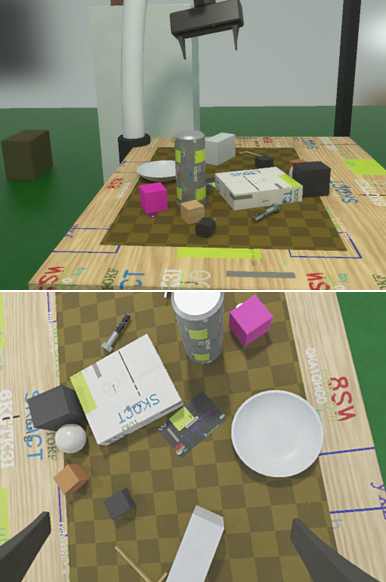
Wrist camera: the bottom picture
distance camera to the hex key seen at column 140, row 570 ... 14.5 inches
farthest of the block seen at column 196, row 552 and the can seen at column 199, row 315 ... The block
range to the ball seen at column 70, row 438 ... 13.9 inches
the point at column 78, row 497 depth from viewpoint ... 15.3 inches
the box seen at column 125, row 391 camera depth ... 14.2 inches
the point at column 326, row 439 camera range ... 14.3 inches
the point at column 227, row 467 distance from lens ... 14.6 inches
